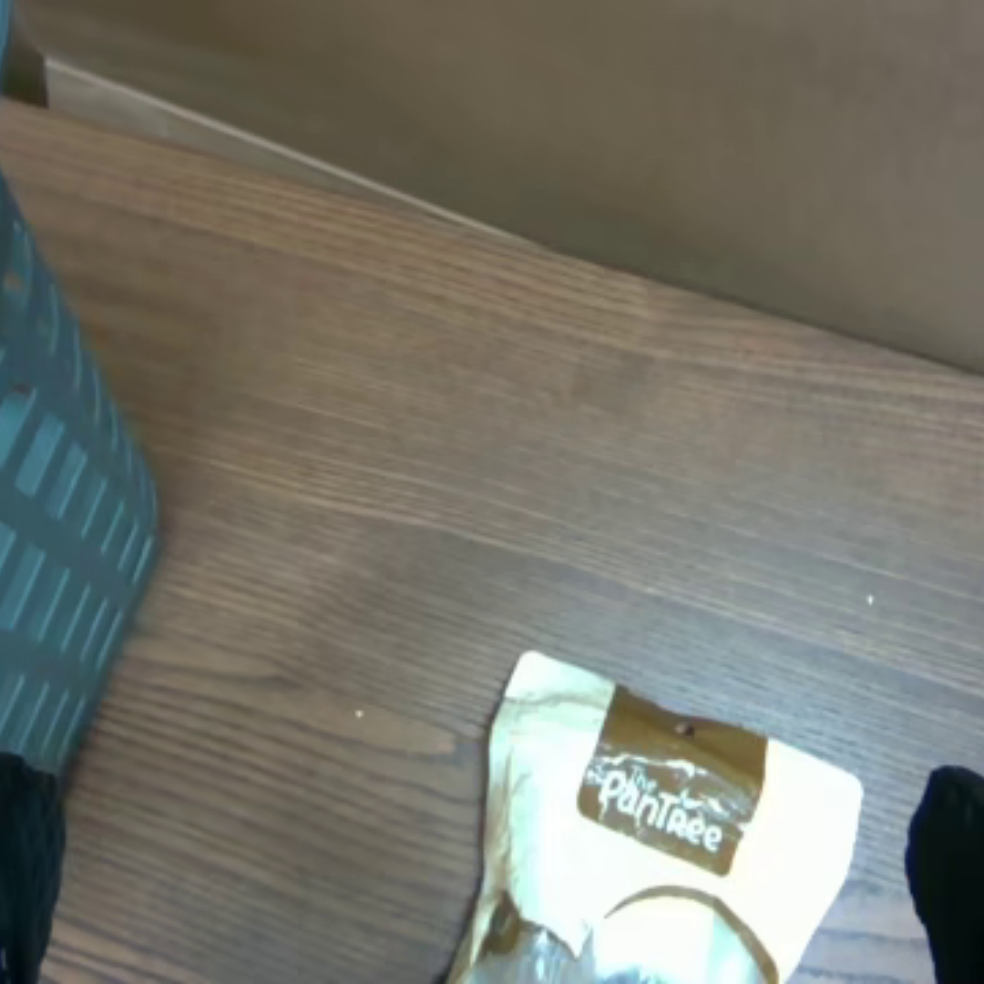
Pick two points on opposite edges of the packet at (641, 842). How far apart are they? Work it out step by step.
True span ≈ 14.8 cm
Endpoints: (488, 817), (844, 876)
Span in the image = √((844 - 488)² + (876 - 817)²) = 361 px
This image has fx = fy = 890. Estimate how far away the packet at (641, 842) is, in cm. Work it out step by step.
Distance = focal length × true span / span in the image = 890 × 14.8 / 361 = 36.5 cm
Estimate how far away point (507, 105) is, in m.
0.419
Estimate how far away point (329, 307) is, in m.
0.466
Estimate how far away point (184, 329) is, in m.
0.459
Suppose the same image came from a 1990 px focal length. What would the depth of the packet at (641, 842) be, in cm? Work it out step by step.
Distance = focal length × true span / span in the image = 1990 × 14.8 / 361 = 81.6 cm
